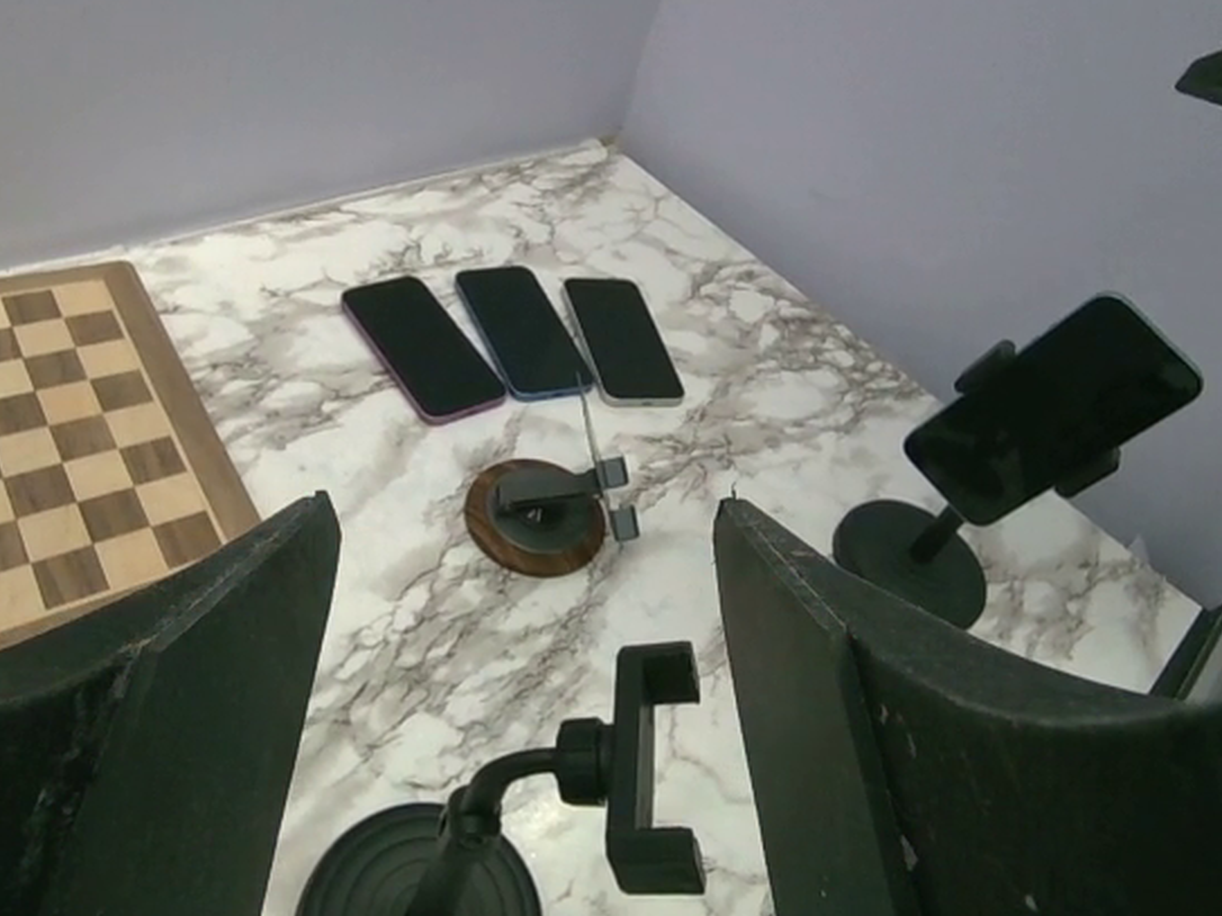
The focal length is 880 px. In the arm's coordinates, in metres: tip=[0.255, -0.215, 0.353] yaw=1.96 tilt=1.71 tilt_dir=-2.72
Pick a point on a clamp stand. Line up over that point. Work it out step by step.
Clamp stand: at (437, 874)
Going straight down, the gripper lands: below the image
Gap right in the image ~ 0.019 m
Gap up in the image ~ 0.032 m
Image right, in the arm's axes = (cos(yaw), sin(yaw)) = (cos(1.96), sin(1.96)) = (-0.379, 0.925)
Image up, in the arm's axes = (-sin(yaw), cos(yaw)) = (-0.925, -0.379)
Move = gap right * image right + gap up * image up = 0.019 * (-0.379, 0.925) + 0.032 * (-0.925, -0.379) = (-0.037, 0.005) m
New position = tip + move = (0.255, -0.215) + (-0.037, 0.005) = (0.218, -0.210) m
Length of the move = sqrt((-0.037)**2 + 0.005**2) = 0.037 m
Lined up already (within 0.02 m)? 0.037 >= 0.02, so no
